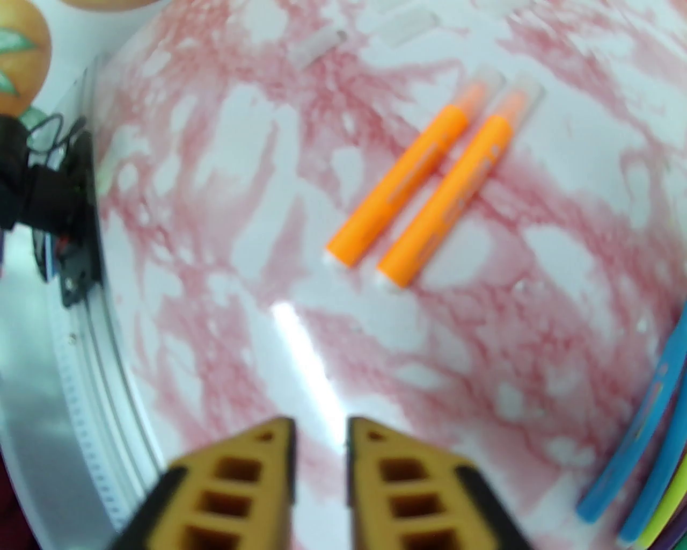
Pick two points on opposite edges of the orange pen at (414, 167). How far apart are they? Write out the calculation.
True size ≈ 1.5 cm
Opposite edges: (401, 156), (427, 178)
Apparent size = √((427 − 401)² + (178 − 156)²) = 34 px
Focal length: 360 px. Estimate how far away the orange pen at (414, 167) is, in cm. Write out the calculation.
Distance from the camera = focal length × true size / apparent size = 360 × 1.5 / 34 = 15.9 cm
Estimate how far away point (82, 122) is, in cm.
31.5
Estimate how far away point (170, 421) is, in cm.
19.8
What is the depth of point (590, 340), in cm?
11.8
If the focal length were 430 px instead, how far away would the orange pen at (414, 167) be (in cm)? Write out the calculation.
Distance from the camera = focal length × true size / apparent size = 430 × 1.5 / 34 = 19.0 cm
